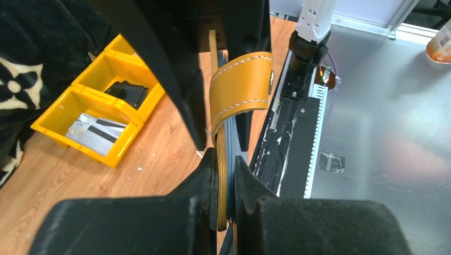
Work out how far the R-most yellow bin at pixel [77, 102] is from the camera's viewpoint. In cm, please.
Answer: It's about 53.3 centimetres away.
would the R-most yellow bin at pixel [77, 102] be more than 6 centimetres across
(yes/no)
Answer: yes
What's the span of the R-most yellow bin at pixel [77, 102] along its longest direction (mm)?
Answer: About 185 millimetres.
